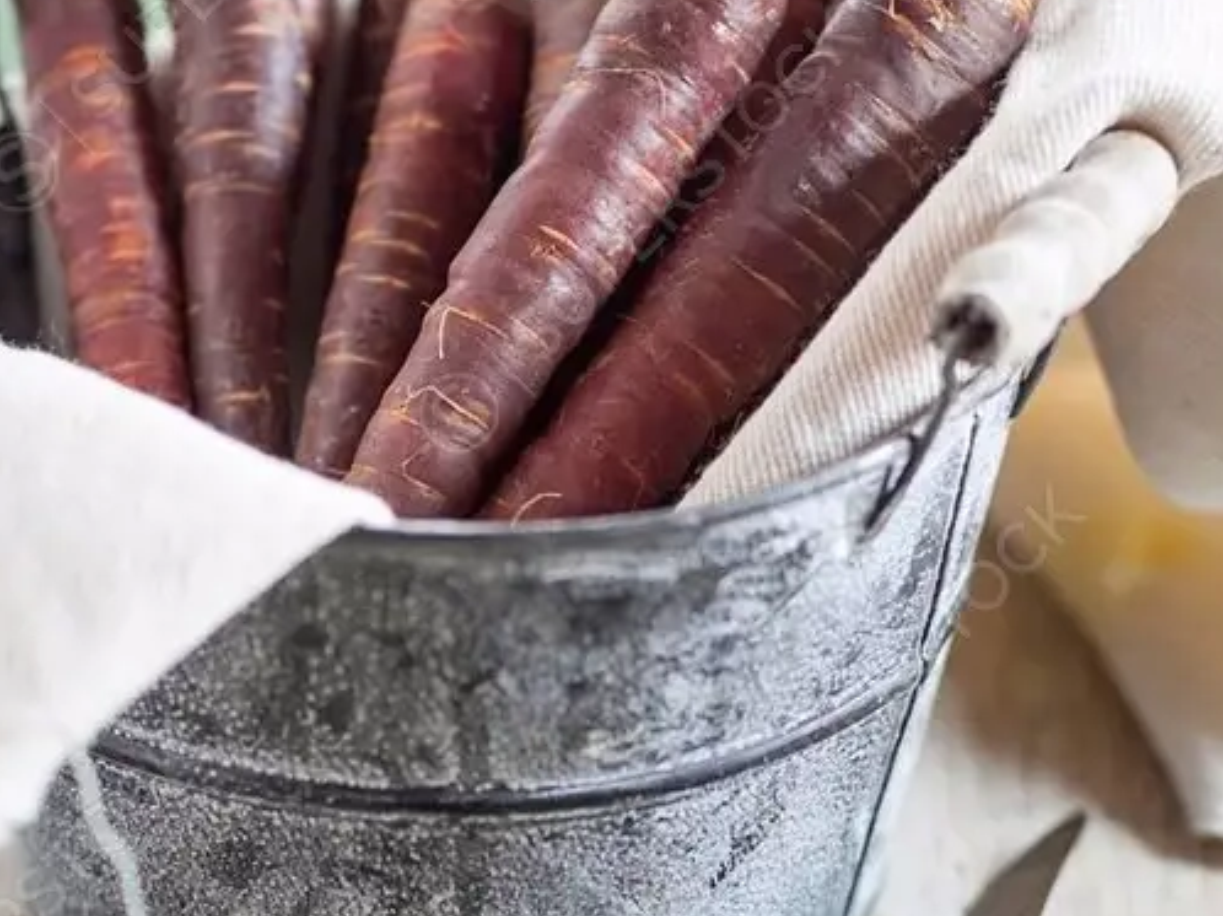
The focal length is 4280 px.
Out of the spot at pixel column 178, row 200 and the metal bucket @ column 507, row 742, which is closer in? the metal bucket @ column 507, row 742
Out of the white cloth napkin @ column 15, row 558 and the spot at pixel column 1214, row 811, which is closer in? the white cloth napkin @ column 15, row 558
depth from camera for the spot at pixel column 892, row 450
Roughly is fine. 75 centimeters
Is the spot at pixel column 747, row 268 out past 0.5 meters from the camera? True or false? true
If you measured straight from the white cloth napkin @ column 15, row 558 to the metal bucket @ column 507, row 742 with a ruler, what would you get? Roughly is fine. 10 centimeters
